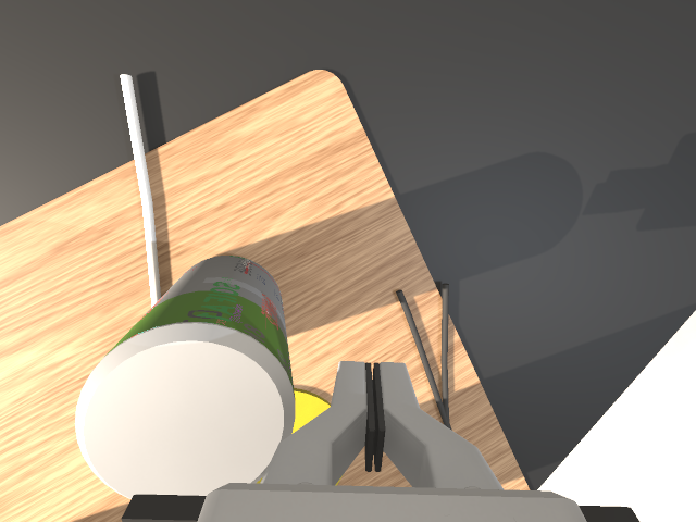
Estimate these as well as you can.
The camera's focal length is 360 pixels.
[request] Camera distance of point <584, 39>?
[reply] 24.8 centimetres
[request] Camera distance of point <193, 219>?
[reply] 21.5 centimetres
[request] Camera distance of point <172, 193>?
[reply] 20.9 centimetres
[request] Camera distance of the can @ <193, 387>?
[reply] 11.0 centimetres
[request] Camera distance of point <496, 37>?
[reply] 23.5 centimetres
